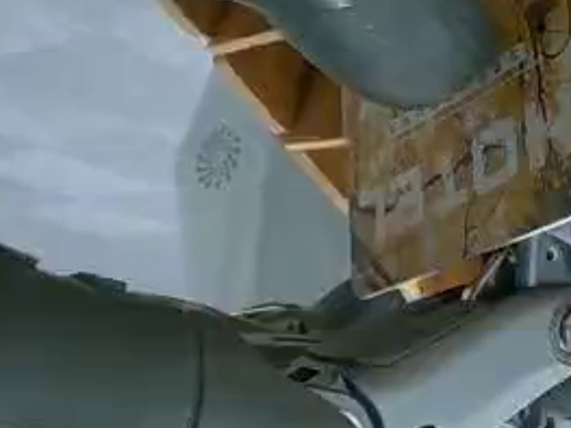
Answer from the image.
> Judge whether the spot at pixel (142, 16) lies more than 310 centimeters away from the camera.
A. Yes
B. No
B. No
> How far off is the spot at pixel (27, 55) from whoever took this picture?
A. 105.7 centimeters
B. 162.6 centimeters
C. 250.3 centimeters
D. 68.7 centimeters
C. 250.3 centimeters
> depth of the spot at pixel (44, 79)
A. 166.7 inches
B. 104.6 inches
B. 104.6 inches
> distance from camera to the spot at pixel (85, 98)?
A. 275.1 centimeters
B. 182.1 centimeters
A. 275.1 centimeters
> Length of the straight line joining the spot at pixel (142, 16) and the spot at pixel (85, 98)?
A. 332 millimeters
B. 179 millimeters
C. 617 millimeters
C. 617 millimeters
